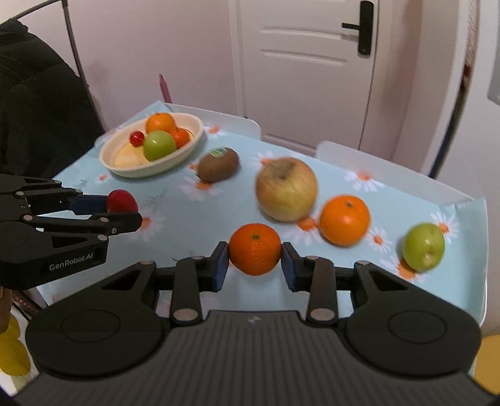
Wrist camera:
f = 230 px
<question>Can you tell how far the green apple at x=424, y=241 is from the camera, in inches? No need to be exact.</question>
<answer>The green apple at x=424, y=241 sits 7 inches from the camera.</answer>
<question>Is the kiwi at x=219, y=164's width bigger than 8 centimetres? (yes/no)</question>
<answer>no</answer>
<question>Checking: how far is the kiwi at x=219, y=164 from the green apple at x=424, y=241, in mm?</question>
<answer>The vector from the kiwi at x=219, y=164 to the green apple at x=424, y=241 has a length of 270 millimetres.</answer>
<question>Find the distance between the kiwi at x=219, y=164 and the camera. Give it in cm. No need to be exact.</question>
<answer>The kiwi at x=219, y=164 sits 32 centimetres from the camera.</answer>
